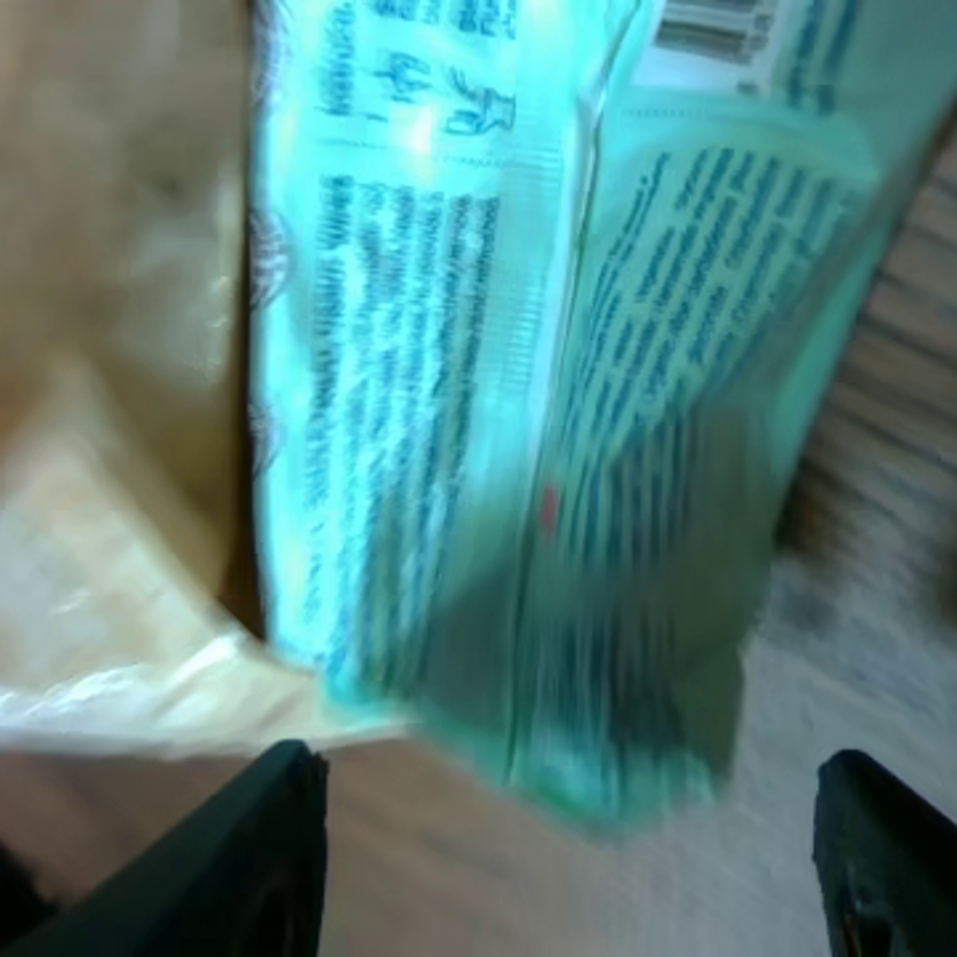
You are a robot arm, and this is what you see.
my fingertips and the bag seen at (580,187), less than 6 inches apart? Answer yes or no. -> Yes
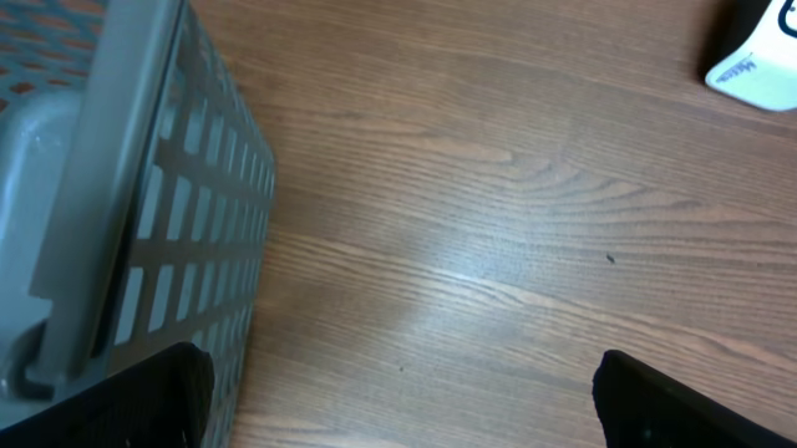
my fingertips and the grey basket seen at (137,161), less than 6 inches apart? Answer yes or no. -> Yes
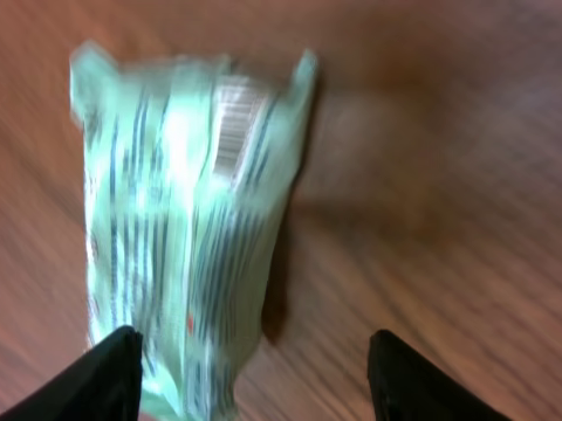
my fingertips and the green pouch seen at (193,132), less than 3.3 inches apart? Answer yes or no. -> Yes
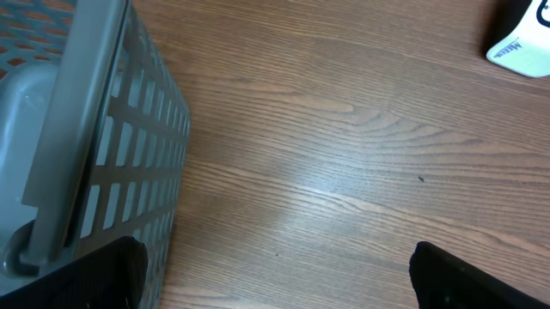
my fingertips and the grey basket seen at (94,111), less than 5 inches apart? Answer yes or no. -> Yes
